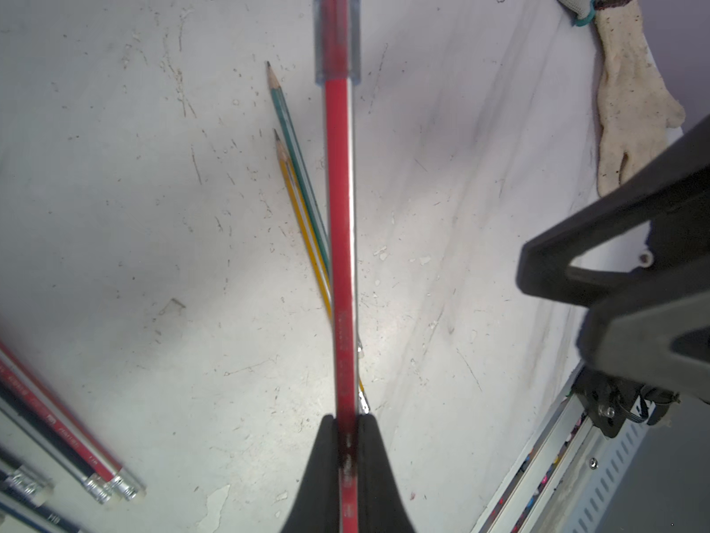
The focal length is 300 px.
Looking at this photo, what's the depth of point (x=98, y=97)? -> approximately 15.7 centimetres
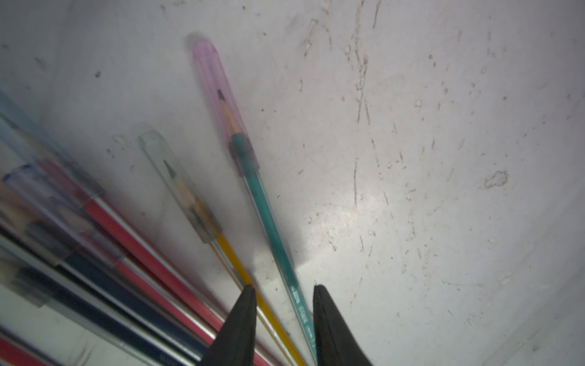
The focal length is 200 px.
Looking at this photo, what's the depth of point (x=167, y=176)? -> approximately 8.9 centimetres
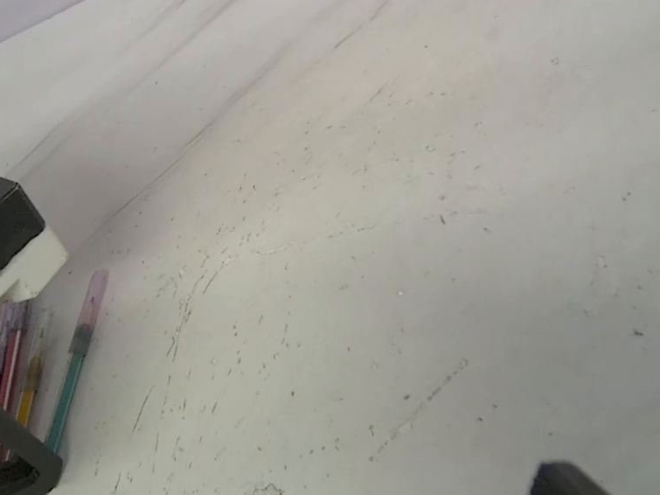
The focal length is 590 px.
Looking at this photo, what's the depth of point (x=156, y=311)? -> approximately 32.8 centimetres
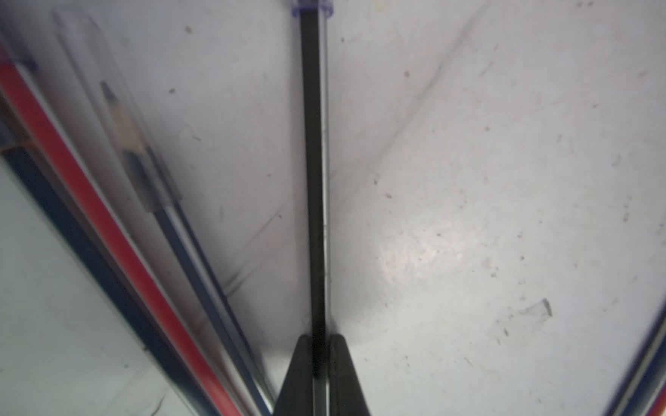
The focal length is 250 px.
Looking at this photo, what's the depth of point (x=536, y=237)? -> approximately 9.2 centimetres
